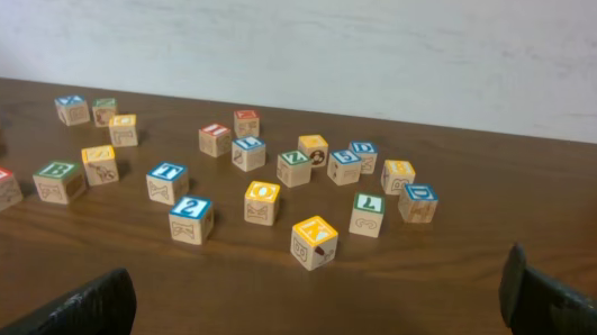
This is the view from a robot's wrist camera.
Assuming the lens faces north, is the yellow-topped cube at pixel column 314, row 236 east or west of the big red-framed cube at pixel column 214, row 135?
east
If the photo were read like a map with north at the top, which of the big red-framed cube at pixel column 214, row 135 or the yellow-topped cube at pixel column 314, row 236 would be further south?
the yellow-topped cube
